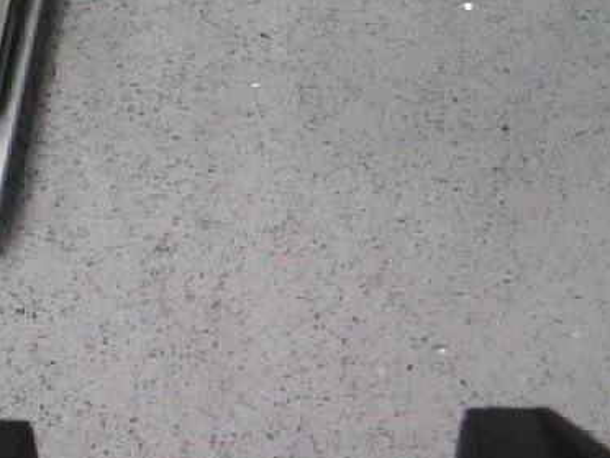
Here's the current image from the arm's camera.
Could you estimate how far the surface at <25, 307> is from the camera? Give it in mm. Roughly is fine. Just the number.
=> 323
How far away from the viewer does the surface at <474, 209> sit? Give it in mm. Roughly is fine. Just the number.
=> 366
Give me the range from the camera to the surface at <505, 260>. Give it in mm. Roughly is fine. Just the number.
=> 353
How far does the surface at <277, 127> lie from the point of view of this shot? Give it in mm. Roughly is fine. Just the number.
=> 384
